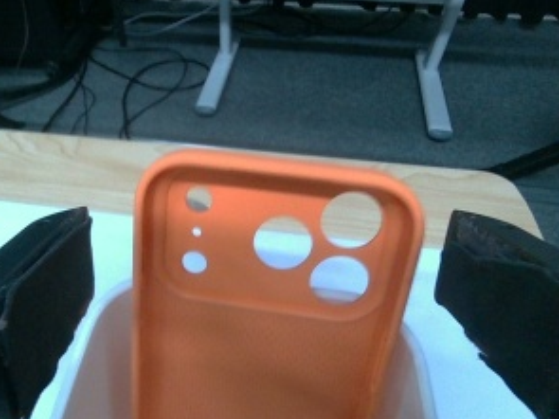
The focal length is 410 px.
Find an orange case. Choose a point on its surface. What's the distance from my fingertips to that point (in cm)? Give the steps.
Where the fingertips would meet: at (255, 231), depth: about 11.2 cm
Orange case: at (277, 294), depth: about 12.5 cm
Forward = object depth - fingertip depth = 12.5 - 11.2 = 1.3 cm
Right of the fingertips: about 0.8 cm
Down from the fingertips: about 2.0 cm
Straight-line distance = sqrt(forward^2 + right^2 + down^2) = sqrt(1.3^2 + 0.8^2 + 2.0^2) = 2.5 cm
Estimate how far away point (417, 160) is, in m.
1.222
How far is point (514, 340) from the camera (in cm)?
7.2
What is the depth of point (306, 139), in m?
1.293
